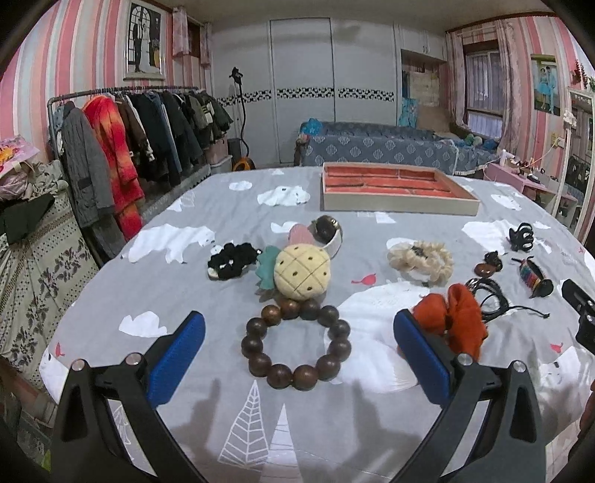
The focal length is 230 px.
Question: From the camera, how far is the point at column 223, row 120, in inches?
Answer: Looks like 89 inches.

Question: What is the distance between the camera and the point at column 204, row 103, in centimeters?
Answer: It's 194 centimeters away.

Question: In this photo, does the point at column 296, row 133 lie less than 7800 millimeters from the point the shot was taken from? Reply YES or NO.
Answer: YES

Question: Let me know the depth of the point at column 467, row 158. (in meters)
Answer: Estimated at 1.49 meters.

